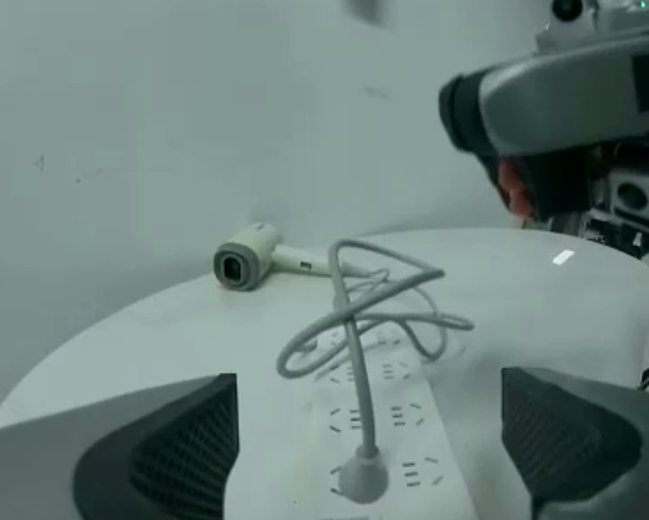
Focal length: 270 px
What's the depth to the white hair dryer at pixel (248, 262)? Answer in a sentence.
That's 36.3 centimeters.
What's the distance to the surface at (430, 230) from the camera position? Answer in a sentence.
That's 64.0 centimeters.
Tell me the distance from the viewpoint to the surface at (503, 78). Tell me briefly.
Looks like 5.2 centimeters.
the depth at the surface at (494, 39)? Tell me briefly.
56.0 centimeters, roughly.
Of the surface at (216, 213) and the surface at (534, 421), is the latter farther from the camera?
No.
